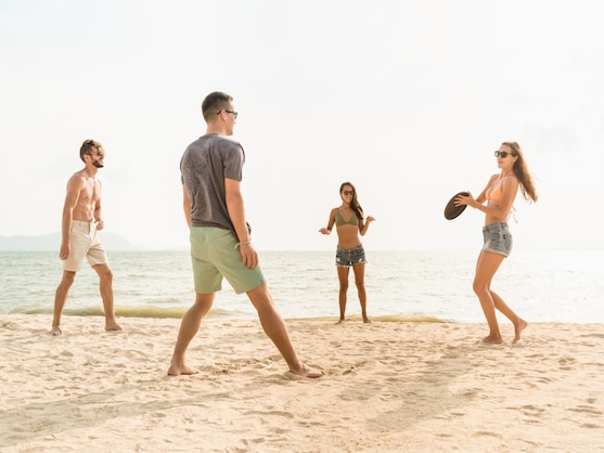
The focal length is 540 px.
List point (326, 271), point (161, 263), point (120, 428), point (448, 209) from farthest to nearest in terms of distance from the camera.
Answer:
point (161, 263)
point (326, 271)
point (448, 209)
point (120, 428)

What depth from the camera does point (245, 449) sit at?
3.14m

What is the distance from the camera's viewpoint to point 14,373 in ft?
16.8

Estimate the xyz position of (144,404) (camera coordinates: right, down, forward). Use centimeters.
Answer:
(-120, 137, 408)

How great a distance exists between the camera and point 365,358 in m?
5.86

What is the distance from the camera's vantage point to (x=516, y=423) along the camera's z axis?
3618mm

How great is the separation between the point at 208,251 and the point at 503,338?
464cm

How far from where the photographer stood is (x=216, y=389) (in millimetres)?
4504

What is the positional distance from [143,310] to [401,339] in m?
9.12

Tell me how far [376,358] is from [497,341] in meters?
1.82

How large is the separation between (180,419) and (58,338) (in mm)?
4023

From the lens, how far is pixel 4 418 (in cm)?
374

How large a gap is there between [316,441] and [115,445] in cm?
121

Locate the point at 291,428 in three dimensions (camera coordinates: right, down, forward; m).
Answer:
(-0.07, 1.33, 3.52)

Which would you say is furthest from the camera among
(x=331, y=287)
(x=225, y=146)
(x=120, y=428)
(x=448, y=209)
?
(x=331, y=287)

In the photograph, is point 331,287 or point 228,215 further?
point 331,287

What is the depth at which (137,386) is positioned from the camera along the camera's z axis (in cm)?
466

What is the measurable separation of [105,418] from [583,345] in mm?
5667

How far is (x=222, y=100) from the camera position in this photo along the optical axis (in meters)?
4.62

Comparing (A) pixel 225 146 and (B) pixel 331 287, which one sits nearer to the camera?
(A) pixel 225 146

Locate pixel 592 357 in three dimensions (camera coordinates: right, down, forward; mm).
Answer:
(3163, 1424, 5915)

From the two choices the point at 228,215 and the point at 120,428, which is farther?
the point at 228,215

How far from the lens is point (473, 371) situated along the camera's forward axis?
5.23 meters
